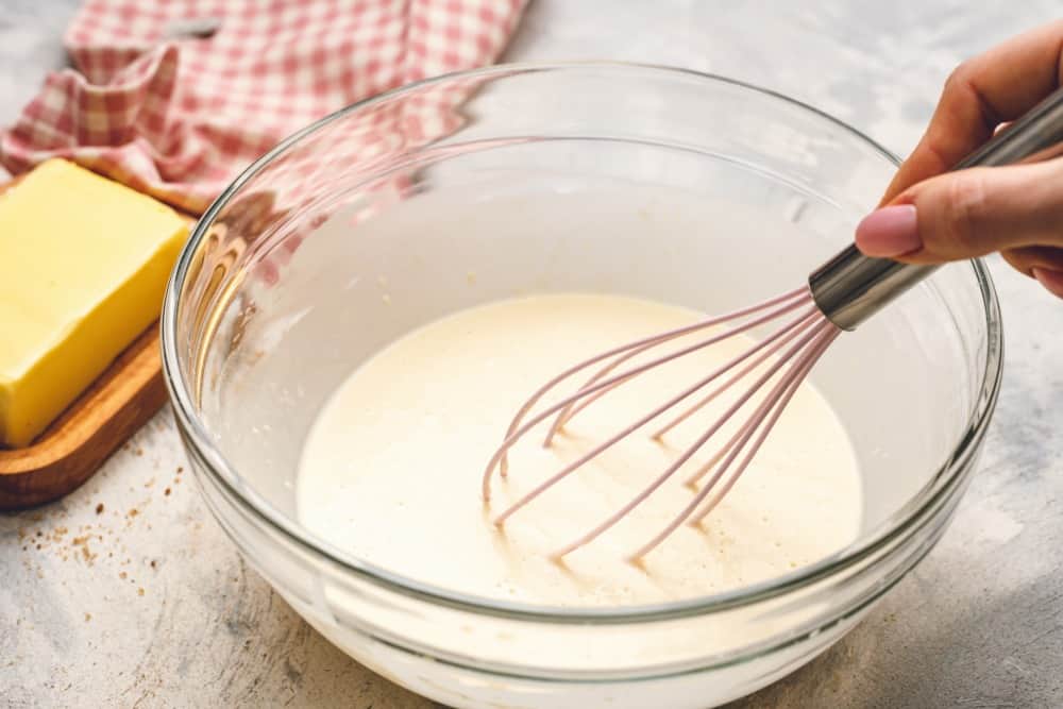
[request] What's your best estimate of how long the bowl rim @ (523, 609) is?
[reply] Looks like 225 mm.
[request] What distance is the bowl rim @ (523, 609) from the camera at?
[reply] I'd say 459 mm.
